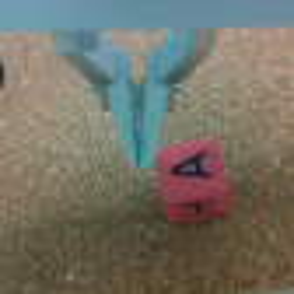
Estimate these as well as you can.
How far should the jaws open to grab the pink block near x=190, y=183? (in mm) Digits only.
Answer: 31
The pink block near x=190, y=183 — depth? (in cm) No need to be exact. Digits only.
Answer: 19
